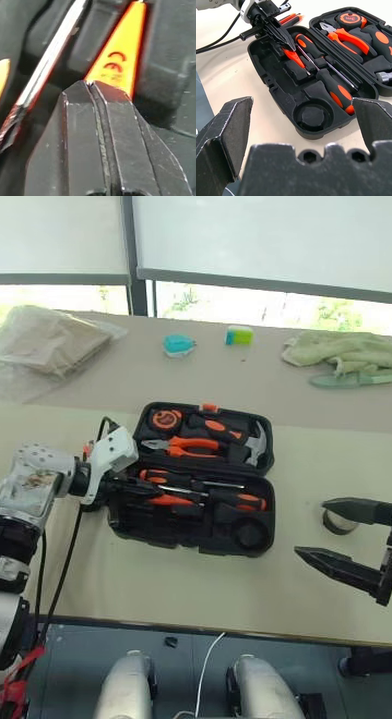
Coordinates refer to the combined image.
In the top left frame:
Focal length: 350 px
* **camera depth of the spot at [128, 152] (m):** 0.069
* **camera-to-small orange screwdriver at [122, 53] distance (m):** 0.112
* **the spot at [67, 1] depth (m):** 0.118
